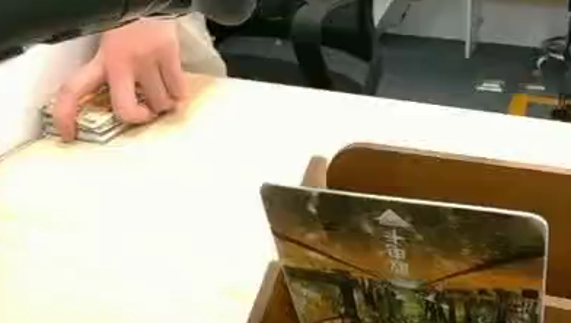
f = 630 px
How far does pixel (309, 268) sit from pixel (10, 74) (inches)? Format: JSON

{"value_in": 16.0}

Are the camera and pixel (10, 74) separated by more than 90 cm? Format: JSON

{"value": false}

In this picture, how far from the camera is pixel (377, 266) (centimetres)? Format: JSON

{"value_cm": 12.4}

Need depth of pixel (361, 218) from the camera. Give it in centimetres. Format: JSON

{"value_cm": 11.8}

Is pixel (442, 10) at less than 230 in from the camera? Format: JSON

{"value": true}

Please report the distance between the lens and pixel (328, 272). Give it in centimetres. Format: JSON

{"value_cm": 13.1}

